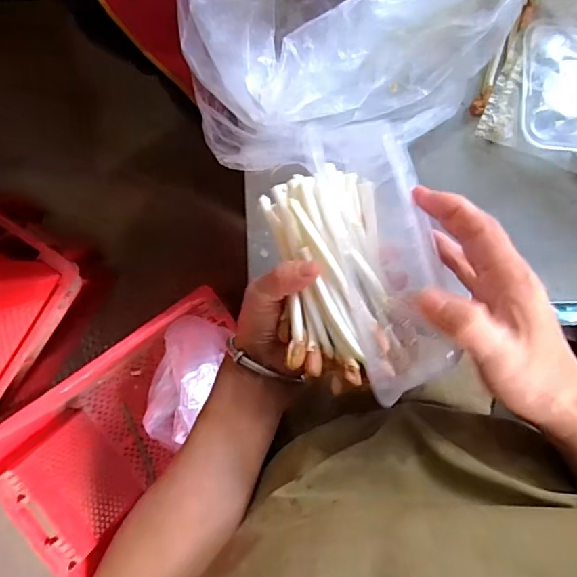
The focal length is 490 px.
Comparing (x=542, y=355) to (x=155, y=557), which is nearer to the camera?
(x=542, y=355)

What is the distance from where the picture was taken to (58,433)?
1.237m

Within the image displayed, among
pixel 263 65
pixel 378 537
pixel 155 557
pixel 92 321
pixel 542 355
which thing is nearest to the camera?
pixel 378 537

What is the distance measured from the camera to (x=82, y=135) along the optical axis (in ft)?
4.331

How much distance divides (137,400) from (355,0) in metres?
1.251

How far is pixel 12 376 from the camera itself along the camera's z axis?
1.071 meters

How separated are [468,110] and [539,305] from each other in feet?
0.800

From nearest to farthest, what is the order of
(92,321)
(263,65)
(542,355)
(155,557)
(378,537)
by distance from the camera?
1. (378,537)
2. (542,355)
3. (155,557)
4. (263,65)
5. (92,321)

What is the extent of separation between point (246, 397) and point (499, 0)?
1.150 feet

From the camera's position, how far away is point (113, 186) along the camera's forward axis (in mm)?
1371

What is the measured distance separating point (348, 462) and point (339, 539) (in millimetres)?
65

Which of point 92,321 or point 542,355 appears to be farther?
point 92,321

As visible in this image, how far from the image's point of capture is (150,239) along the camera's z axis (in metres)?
1.422

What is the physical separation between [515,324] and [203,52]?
317mm

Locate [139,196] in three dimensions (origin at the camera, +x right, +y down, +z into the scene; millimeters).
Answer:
(-399, -254, 1390)

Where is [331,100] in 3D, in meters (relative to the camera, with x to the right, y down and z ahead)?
(0.035, -0.145, 0.377)

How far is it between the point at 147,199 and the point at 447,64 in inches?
45.00

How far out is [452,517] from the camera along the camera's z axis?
0.224 metres

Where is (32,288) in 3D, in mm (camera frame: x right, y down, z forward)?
(-490, 0, 1004)

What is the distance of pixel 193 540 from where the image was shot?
0.312 metres

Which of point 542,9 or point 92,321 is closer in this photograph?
point 542,9

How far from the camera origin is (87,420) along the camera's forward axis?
1.347 metres

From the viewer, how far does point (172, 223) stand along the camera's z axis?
4.671 ft
